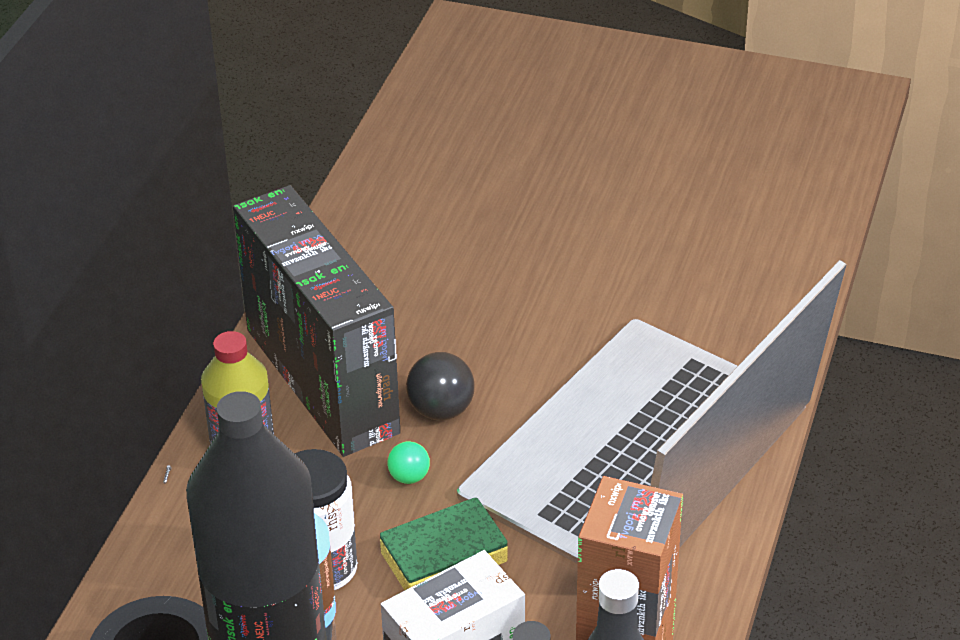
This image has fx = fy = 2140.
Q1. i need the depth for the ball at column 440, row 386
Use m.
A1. about 2.05 meters

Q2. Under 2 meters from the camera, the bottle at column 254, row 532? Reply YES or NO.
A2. YES

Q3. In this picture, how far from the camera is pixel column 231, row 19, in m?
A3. about 4.32 meters

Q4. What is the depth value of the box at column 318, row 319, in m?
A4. about 1.98 meters

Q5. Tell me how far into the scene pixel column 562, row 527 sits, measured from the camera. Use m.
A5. about 1.97 meters

